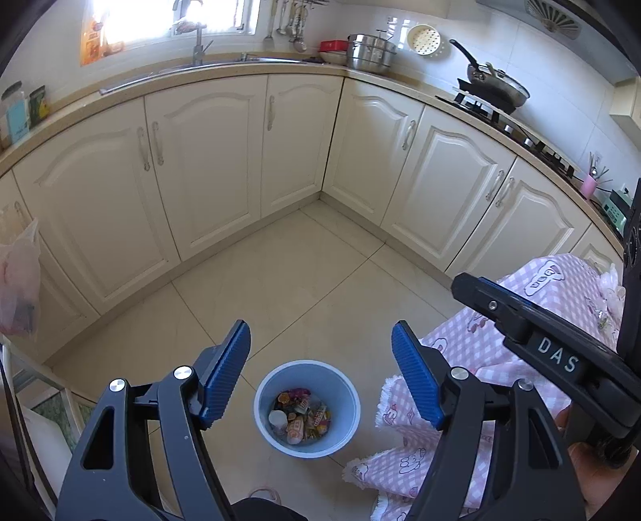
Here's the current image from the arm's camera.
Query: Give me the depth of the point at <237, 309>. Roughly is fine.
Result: Roughly 901 mm.
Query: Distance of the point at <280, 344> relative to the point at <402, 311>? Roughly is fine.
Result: Roughly 538 mm.
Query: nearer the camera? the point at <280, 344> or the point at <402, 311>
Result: The point at <280, 344>.
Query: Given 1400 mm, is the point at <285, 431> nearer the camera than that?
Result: Yes.
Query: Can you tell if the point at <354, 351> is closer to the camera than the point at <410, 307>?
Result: Yes.
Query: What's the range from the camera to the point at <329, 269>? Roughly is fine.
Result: Roughly 1119 mm.
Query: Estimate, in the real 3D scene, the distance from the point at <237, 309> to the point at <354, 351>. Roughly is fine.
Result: Roughly 467 mm.
